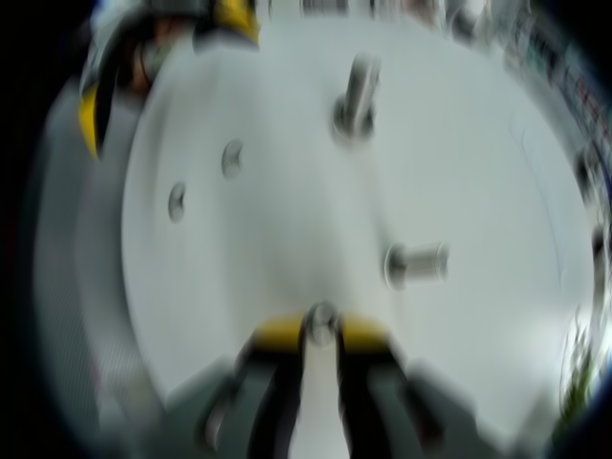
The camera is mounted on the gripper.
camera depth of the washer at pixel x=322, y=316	12.3 cm.
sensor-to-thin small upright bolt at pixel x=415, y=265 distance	9.5 cm.
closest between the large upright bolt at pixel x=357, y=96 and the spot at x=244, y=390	The spot at x=244, y=390.
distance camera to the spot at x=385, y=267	13.2 cm.
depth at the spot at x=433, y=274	13.3 cm.
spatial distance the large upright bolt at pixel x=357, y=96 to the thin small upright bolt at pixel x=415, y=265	11.4 cm.
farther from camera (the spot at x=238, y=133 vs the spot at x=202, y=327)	The spot at x=238, y=133.
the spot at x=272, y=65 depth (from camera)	18.1 cm.
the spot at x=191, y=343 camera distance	12.2 cm.
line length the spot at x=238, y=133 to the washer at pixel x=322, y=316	16.4 cm.
